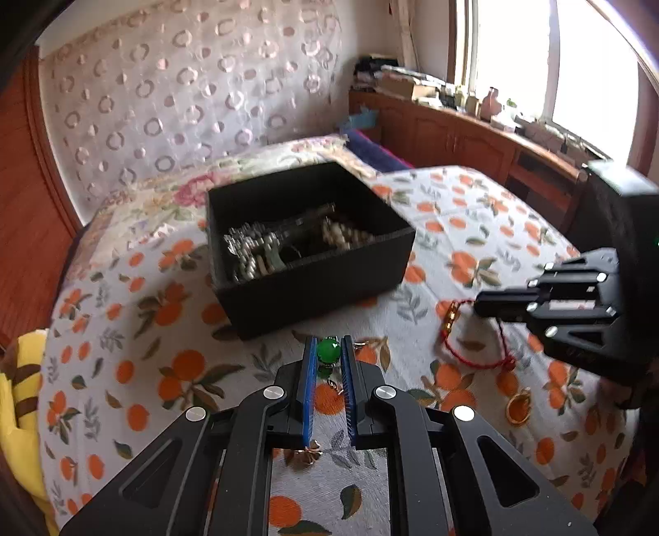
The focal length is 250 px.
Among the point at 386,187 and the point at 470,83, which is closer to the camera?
the point at 386,187

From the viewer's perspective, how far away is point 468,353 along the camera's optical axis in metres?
0.15

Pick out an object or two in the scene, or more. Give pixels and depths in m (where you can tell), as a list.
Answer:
- black box [317,264]: 0.138 m
- small gold charm [307,452]
- wooden cabinet [449,132]: 1.169 m
- red bracelet [474,351]
- yellow plush [21,392]
- gold ring [519,408]

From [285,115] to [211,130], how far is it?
0.59m

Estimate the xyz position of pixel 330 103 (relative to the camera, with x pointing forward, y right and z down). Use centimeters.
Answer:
(175.2, 1.1, -148.8)

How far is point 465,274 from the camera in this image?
0.20 meters

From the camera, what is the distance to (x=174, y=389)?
137mm

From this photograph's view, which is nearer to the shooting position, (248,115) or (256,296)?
(256,296)

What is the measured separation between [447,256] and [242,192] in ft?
0.65

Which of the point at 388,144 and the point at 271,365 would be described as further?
the point at 388,144

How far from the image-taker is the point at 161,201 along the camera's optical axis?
87.1 cm

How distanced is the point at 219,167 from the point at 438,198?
1091 millimetres

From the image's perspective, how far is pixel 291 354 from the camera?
159 millimetres

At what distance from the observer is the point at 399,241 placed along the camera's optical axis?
0.15 metres

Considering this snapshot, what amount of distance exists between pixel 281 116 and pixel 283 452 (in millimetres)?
2136

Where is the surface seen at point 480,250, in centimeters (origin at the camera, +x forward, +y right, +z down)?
(22.6, 15.5, -3.1)

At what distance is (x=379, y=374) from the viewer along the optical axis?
0.09 m

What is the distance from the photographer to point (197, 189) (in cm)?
91.1
